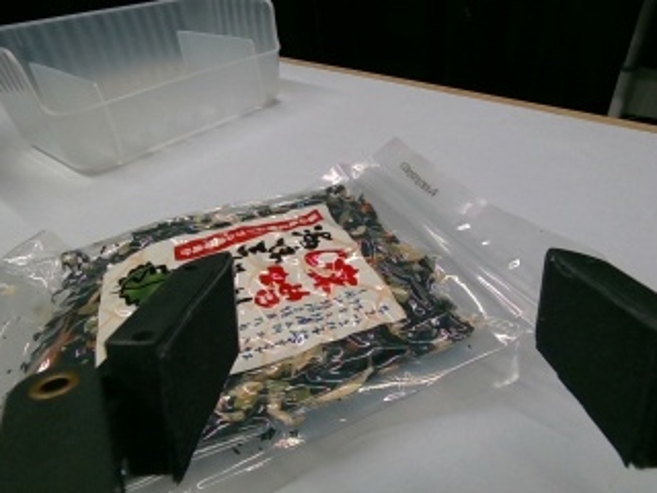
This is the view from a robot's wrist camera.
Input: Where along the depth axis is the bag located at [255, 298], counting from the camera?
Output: 192mm from the camera.
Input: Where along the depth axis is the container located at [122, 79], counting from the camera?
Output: 459mm from the camera.
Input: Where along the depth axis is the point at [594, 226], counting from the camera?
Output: 246mm from the camera.
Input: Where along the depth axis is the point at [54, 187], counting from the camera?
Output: 341mm from the camera.
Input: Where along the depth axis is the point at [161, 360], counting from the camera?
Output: 67mm from the camera.
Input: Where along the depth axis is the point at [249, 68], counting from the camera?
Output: 416mm from the camera.
